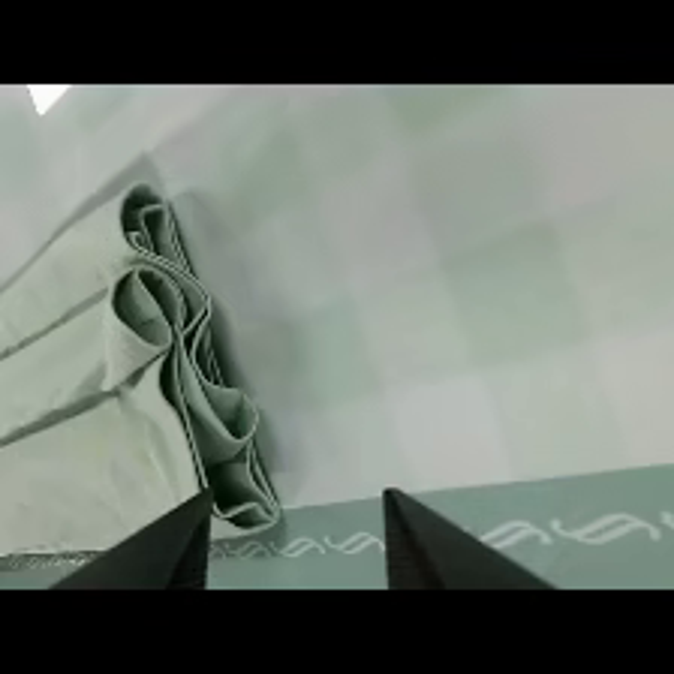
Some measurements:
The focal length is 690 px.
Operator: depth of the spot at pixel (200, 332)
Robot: Estimated at 33.1 cm.
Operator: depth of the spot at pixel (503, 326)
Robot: Estimated at 24.6 cm.
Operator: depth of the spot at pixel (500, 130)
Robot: Estimated at 22.8 cm.
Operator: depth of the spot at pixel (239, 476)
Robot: Estimated at 34.2 cm.
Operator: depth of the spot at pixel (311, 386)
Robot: Estimated at 30.9 cm.
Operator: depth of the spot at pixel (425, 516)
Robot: Estimated at 17.3 cm.
